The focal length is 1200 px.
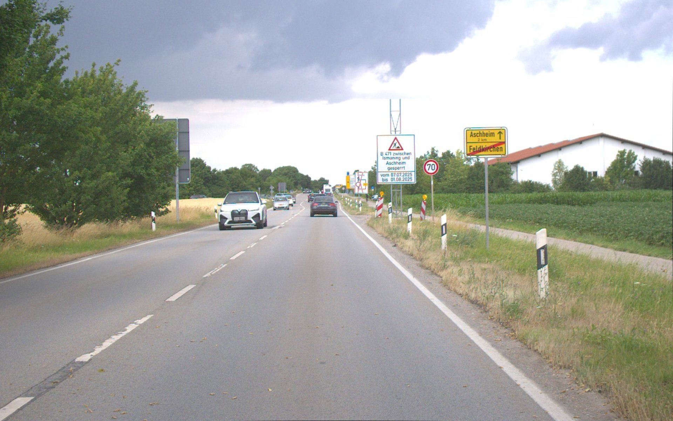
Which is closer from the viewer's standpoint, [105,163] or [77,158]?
[77,158]

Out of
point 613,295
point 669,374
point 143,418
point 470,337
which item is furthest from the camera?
point 613,295

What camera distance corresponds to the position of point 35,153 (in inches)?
1319

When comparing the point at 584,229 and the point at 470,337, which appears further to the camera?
the point at 584,229

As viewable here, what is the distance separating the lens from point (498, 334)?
13.3 meters

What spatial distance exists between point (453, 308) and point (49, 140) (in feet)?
66.9

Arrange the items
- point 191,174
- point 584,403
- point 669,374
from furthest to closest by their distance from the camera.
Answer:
point 191,174
point 669,374
point 584,403

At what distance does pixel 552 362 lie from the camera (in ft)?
34.6

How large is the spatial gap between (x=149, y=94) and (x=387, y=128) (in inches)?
743

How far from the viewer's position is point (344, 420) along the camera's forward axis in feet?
26.4

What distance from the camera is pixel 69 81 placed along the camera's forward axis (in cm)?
3490

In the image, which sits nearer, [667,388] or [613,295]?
[667,388]

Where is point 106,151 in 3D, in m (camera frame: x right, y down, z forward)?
(-8.26, -1.96, 43.45)

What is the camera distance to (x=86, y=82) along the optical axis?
119 feet

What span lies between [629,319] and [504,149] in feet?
44.7

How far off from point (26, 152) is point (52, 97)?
7.25 ft

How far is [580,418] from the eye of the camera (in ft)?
26.9

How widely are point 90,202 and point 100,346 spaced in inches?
1280

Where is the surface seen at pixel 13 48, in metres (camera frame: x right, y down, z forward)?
(-5.70, -2.78, 21.34)

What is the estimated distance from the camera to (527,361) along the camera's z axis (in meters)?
11.0

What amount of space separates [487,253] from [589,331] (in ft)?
47.0

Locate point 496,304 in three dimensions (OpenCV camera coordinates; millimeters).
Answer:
(2089, 1254, 15439)

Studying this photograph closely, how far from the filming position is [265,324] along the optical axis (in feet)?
46.4
